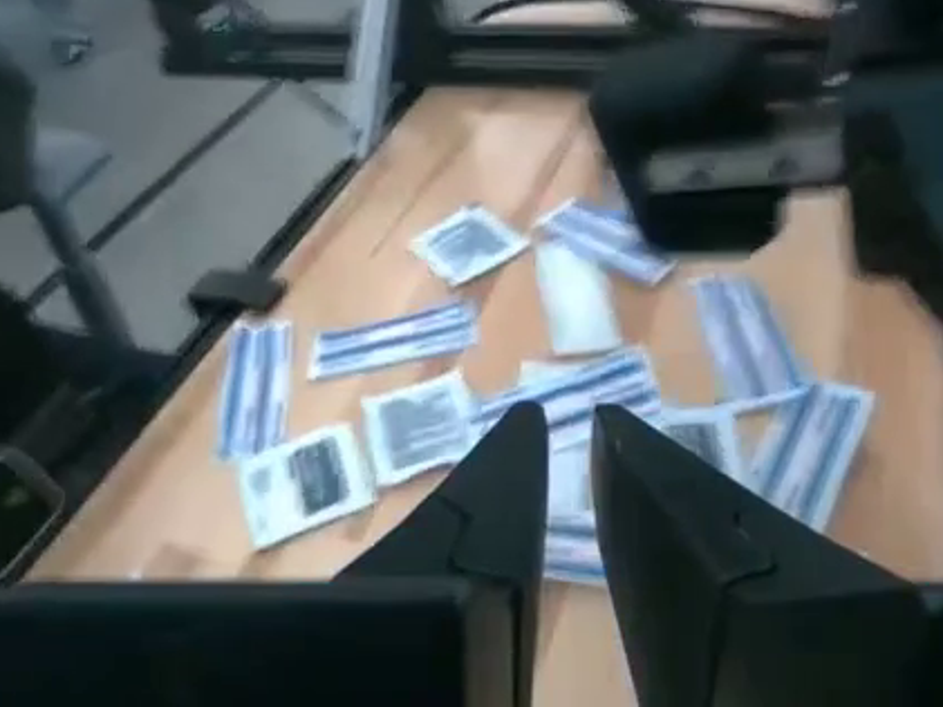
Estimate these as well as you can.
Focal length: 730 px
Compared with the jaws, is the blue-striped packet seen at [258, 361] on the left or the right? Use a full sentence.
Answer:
The blue-striped packet seen at [258, 361] is positioned to the gripper's left.
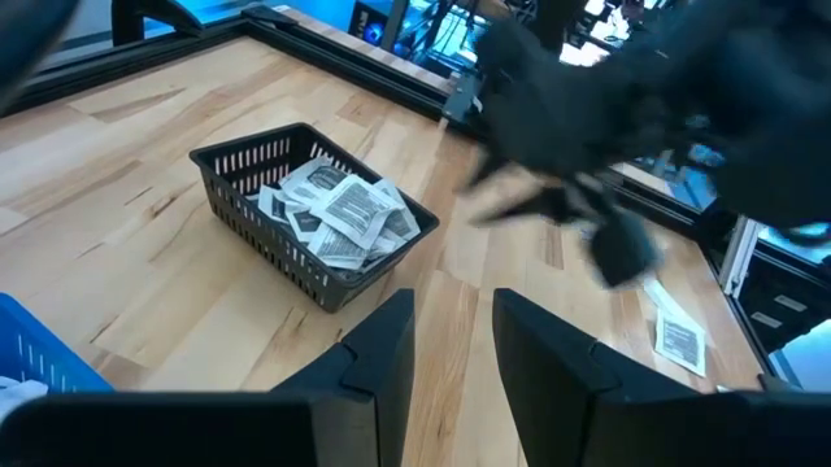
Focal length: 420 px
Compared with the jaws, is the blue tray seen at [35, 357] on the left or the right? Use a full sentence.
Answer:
The blue tray seen at [35, 357] is positioned to the gripper's left.
